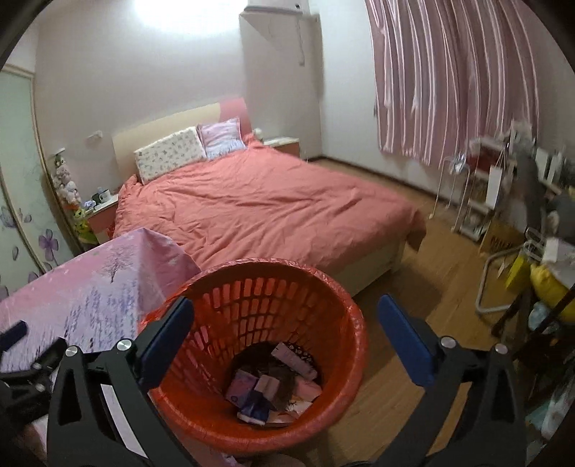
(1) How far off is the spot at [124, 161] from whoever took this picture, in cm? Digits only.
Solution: 170.1
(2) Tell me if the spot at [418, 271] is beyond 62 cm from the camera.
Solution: yes
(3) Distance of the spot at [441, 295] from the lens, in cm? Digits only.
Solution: 103.9
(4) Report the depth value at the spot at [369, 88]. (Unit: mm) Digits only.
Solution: 2057
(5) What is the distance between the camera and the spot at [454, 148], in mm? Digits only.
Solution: 1486
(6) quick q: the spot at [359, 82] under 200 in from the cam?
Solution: yes
